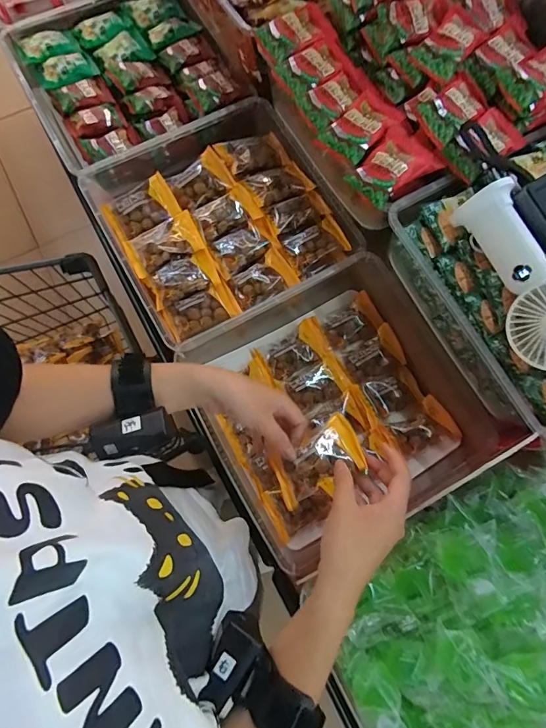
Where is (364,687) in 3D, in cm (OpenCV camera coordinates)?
(8.3, 29.4, 37.5)

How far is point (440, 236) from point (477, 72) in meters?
0.210

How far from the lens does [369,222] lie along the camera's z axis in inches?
22.04

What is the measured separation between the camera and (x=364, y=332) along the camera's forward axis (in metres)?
0.595

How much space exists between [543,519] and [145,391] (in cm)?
39.0

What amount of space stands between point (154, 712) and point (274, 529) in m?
0.316

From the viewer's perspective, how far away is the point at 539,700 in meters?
0.333

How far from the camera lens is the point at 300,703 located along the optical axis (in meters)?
0.295

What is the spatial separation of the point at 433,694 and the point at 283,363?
38.9 centimetres

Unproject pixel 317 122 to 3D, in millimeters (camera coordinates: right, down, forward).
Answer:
(53, -286, 489)

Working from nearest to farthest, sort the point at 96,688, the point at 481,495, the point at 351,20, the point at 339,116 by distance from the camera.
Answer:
the point at 96,688, the point at 481,495, the point at 339,116, the point at 351,20

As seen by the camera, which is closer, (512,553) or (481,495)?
(512,553)

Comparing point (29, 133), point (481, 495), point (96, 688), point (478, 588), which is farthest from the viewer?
point (29, 133)

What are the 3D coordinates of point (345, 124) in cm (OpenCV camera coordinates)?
(8.3, -27.3, 47.1)

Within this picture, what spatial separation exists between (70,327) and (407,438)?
0.741 meters

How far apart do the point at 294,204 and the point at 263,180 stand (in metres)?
0.055

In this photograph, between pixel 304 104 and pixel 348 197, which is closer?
pixel 304 104

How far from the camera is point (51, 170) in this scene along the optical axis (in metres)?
1.750

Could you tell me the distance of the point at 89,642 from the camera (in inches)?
7.61

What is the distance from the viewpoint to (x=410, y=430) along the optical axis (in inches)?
21.36

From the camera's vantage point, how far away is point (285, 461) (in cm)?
42.7

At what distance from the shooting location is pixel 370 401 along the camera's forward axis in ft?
1.833

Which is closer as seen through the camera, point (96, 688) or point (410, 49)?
point (96, 688)
